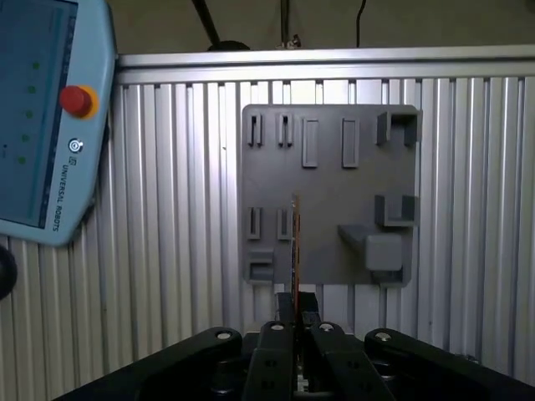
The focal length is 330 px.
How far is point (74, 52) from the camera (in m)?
0.364
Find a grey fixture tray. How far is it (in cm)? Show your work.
Position in the image: (346, 158)
Endpoints: (326, 283), (331, 105)
Size in pixels = √((331 − 326)² + (283 − 105)²) = 178 px
Actual size ≈ 21.4 cm
Distance = focal length × actual size / size in pixels = 330 × 21.4 / 178 = 39.7 cm
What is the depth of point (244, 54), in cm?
39.7
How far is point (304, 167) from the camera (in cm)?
39.5
